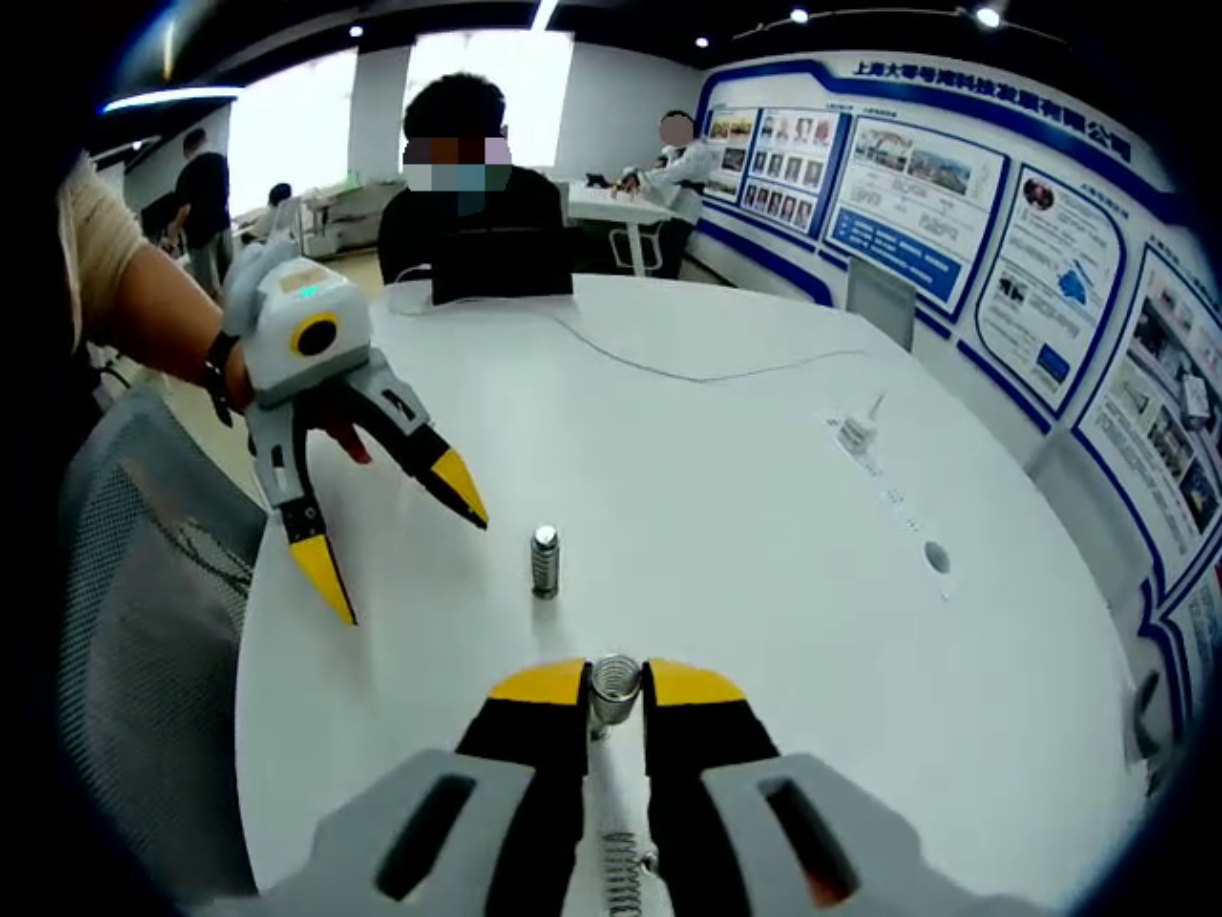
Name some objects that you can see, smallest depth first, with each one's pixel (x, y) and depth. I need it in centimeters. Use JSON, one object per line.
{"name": "silver metal cylinder", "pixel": [613, 681], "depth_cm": 11.6}
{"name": "silver metal cylinder", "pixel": [545, 541], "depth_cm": 20.1}
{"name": "white power plug", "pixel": [858, 432], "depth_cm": 39.1}
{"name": "black laptop", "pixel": [506, 262], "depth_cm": 52.6}
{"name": "gray mesh chair", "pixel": [875, 295], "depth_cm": 119.2}
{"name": "blue white poster", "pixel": [789, 169], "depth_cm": 220.9}

